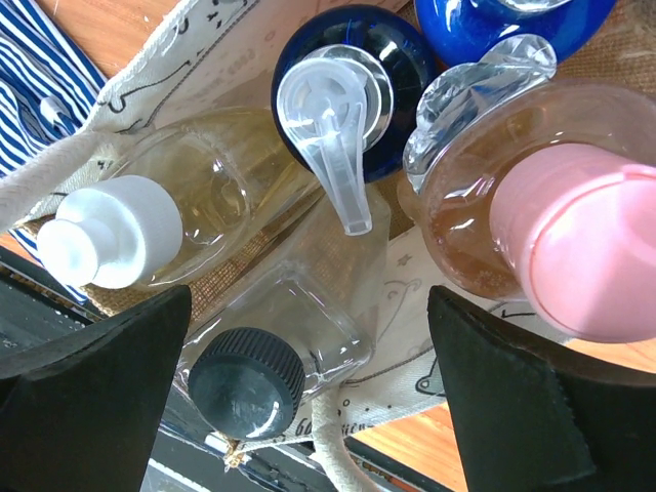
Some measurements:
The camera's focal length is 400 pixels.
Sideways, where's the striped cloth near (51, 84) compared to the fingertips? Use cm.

18.9 centimetres to the left

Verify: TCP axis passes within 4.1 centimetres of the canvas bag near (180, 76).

No

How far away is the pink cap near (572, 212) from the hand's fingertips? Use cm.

Around 10.2 centimetres

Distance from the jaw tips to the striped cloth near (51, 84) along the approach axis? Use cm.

Around 18.7 centimetres

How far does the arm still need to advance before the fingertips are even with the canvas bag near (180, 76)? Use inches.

Around 1.7 inches

